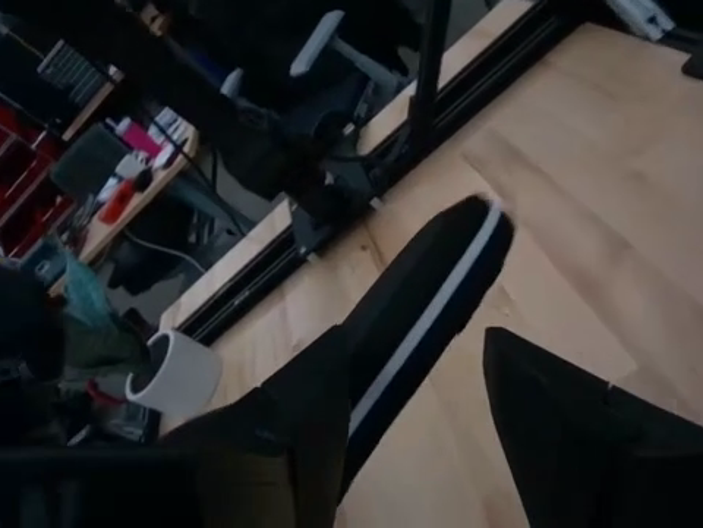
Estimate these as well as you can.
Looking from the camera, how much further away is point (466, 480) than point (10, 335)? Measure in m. around 0.212 m
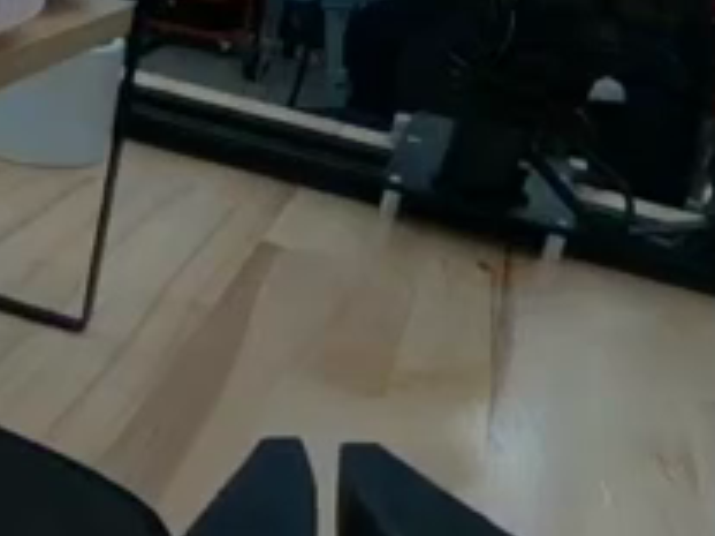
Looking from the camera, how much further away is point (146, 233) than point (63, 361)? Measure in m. around 0.155 m
